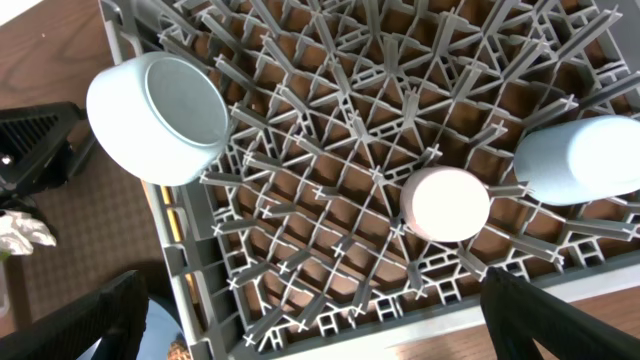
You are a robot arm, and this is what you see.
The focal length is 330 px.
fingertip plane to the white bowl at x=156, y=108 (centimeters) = 17.0
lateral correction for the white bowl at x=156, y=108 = left
